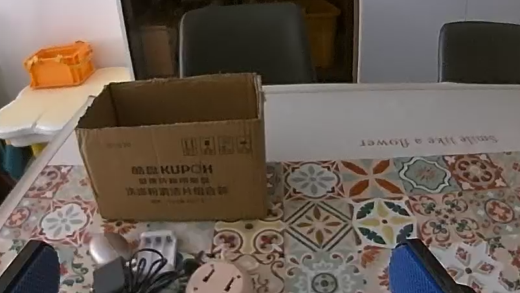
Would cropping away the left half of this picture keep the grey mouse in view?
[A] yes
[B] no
B
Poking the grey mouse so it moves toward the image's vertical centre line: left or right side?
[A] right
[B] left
B
